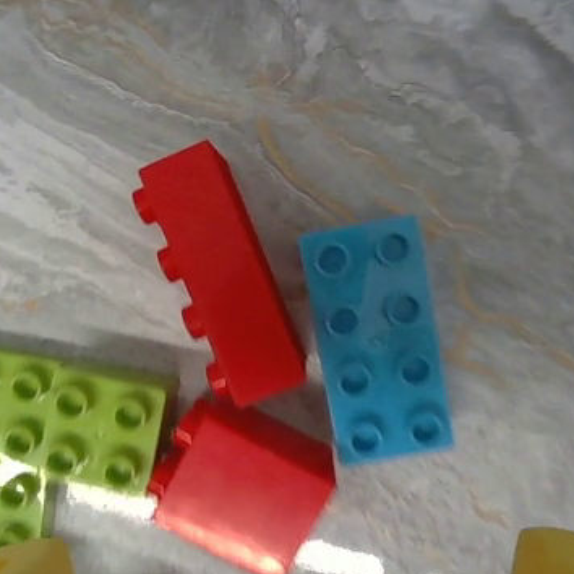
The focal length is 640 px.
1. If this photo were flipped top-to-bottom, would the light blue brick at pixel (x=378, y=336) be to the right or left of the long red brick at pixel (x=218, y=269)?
right
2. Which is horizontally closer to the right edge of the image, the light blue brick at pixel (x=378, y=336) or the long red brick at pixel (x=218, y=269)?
the light blue brick
